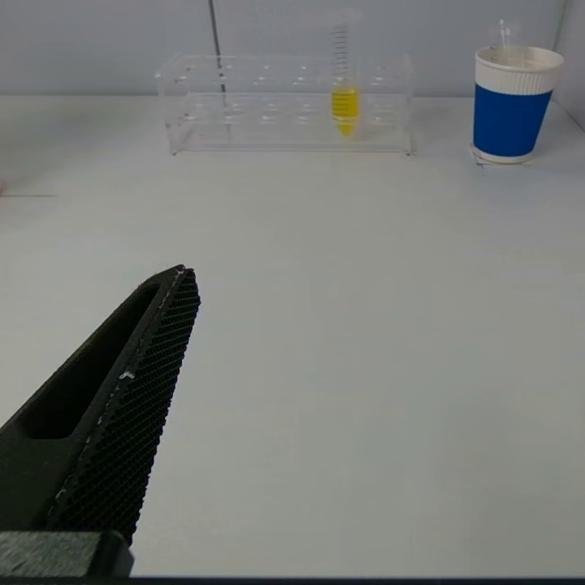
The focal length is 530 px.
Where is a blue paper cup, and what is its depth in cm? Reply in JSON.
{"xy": [517, 70], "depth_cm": 44.1}
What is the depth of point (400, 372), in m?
0.291
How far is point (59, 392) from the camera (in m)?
0.086
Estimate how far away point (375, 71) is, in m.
0.644
